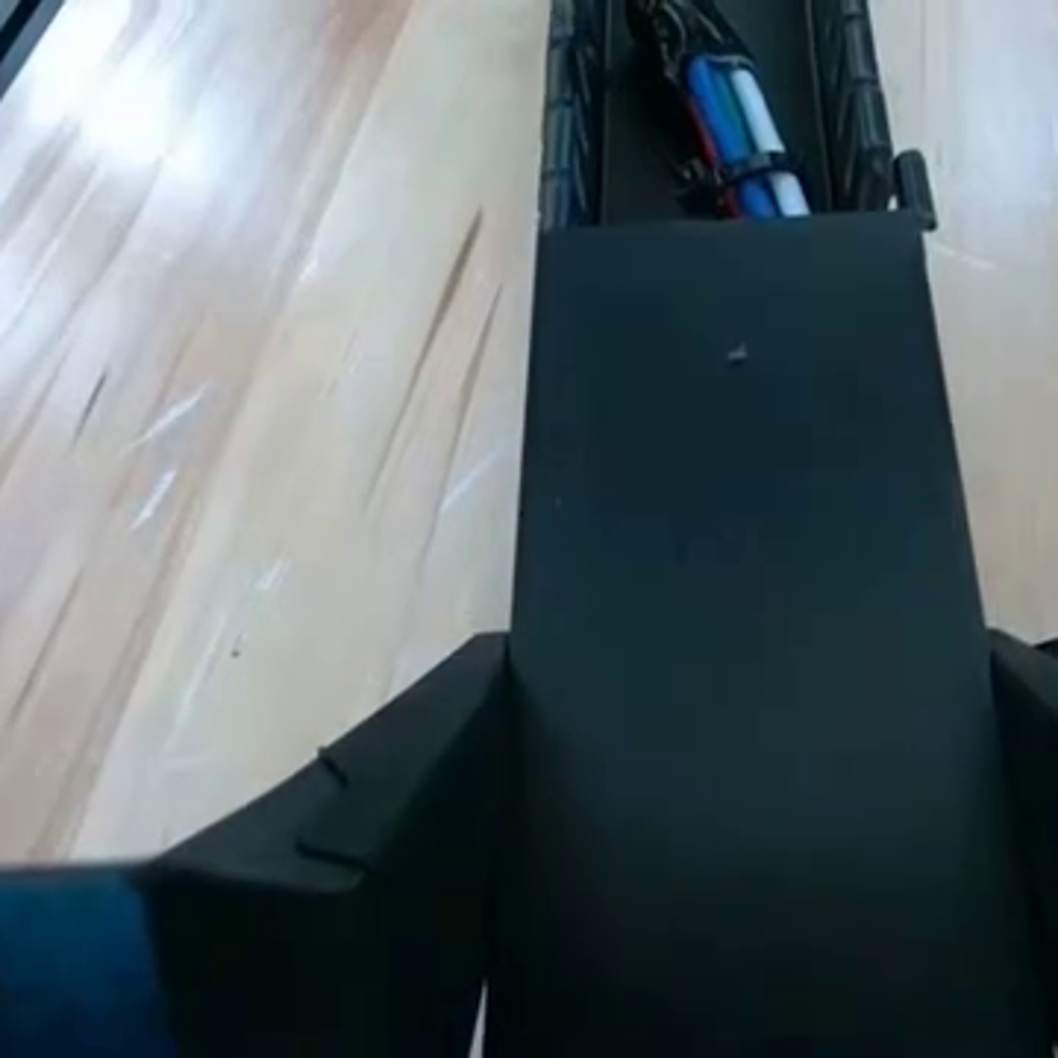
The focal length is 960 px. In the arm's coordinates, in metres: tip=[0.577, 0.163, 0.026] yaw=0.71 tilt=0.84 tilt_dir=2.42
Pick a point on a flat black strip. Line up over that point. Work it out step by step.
Flat black strip: at (730, 589)
Where the gripper would land: (755, 692)
Gap right in the picture ≈ -0.002 m
Gap up in the picture ≈ 0.007 m
Picture right, in the arm's axes = (cos(yaw), sin(yaw)) = (cos(0.71), sin(0.71)) = (0.758, 0.652)
Picture up, in the arm's axes = (-sin(yaw), cos(yaw)) = (-0.652, 0.758)
Move = gap right · picture right + gap up · picture up = -0.002 · (0.758, 0.652) + 0.007 · (-0.652, 0.758) = (-0.006, 0.004) m
New position = tip + move = (0.577, 0.163) + (-0.006, 0.004) = (0.571, 0.167) m
Length of the move = √((-0.006)² + 0.004²) = 0.007 m
Lined up before the move (within 0.02 m)? 0.007 < 0.02, so yes
